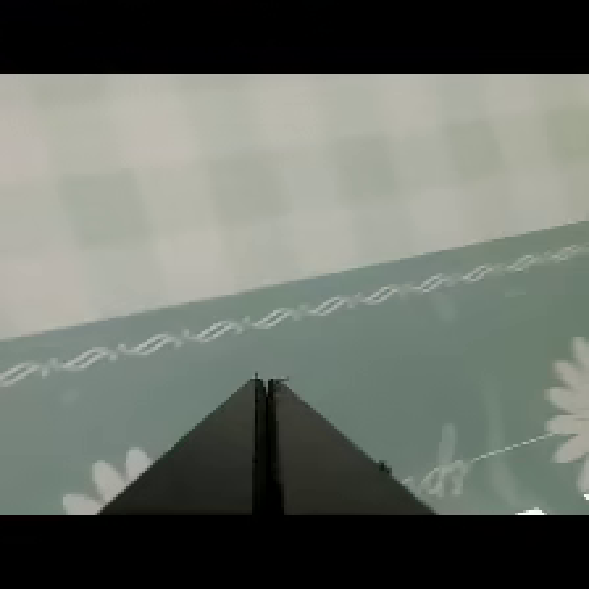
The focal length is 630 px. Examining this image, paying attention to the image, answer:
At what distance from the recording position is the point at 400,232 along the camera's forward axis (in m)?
0.392

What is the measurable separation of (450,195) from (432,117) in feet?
0.169

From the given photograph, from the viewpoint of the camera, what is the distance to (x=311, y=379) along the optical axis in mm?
366

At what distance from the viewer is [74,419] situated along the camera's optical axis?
0.323 m

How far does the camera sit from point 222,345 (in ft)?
1.148

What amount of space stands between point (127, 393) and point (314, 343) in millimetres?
109

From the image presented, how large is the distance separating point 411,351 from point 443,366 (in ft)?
0.080

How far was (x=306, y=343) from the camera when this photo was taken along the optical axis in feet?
1.201

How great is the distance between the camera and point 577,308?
431mm

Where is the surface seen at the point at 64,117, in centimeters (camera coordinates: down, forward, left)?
(-9.8, 32.9, 10.9)

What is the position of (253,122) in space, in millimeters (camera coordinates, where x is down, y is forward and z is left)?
(-106, 365, 12)

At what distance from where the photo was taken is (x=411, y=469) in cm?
38.3

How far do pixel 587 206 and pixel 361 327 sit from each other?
0.195m

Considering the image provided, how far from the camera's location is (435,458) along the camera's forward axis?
1.274ft

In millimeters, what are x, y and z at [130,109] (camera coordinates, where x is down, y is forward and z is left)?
(-106, 341, 78)

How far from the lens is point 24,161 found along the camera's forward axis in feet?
1.054

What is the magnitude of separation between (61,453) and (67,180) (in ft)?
0.461

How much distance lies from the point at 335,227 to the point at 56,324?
0.167 m
